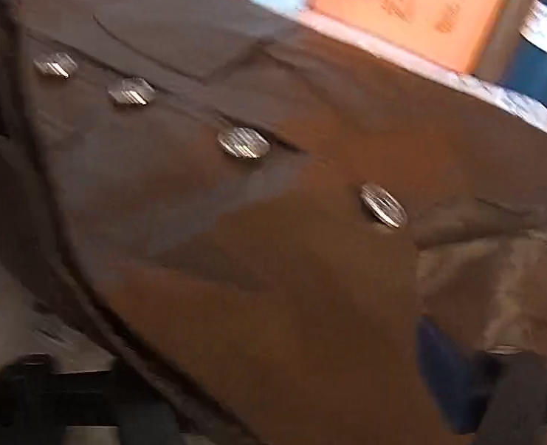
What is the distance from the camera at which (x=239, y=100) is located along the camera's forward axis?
11.66 inches

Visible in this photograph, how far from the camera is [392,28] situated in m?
0.581

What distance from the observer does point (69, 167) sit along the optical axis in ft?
0.688

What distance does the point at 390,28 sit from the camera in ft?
1.908

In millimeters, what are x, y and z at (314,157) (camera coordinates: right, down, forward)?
(19, -31, 263)

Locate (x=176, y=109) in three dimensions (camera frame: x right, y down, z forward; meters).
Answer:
(-0.049, -0.056, 0.270)

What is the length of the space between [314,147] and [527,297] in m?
0.129

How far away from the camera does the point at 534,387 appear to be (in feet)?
0.256

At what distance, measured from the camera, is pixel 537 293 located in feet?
0.805

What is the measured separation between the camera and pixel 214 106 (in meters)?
0.283

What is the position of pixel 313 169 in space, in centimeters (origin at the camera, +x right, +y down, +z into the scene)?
(1.8, -2.4, 25.3)

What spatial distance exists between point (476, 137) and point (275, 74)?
0.451 feet

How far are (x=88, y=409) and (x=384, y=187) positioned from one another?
0.673 ft

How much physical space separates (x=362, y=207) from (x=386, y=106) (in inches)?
5.20

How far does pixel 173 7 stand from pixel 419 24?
307 mm

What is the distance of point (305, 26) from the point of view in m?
0.416

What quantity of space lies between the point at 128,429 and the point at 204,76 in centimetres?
26.3

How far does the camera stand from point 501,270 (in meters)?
0.251
